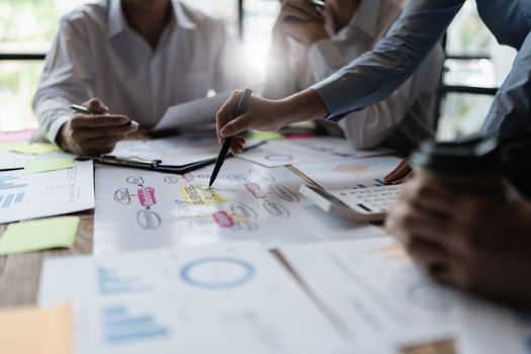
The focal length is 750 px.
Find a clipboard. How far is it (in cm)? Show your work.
Position in the image: (157, 162)
Endpoints: (78, 160), (266, 142)
Size in pixels = sqrt((266 - 78)^2 + (160 - 142)^2) = 189 px
Physical size: about 28.2 cm
Depth = focal length * physical size / size in pixels = 750 * 28.2 / 189 = 111.9 cm
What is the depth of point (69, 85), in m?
1.443
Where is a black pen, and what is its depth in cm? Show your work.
Position in the image: (230, 139)
Endpoints: (208, 187), (249, 89)
Size in pixels = sqrt((249 - 208)^2 + (187 - 89)^2) = 106 px
Physical size: about 14.9 cm
Depth = focal length * physical size / size in pixels = 750 * 14.9 / 106 = 105.4 cm
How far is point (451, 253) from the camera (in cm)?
70.0
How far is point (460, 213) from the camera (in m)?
0.689
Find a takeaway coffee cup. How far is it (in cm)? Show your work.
Position in the image: (461, 166)
Endpoints: (412, 157), (500, 173)
Size in pixels = sqrt((500 - 412)^2 + (173 - 157)^2) = 89 px
Physical size: about 8.4 cm
Depth = focal length * physical size / size in pixels = 750 * 8.4 / 89 = 70.8 cm
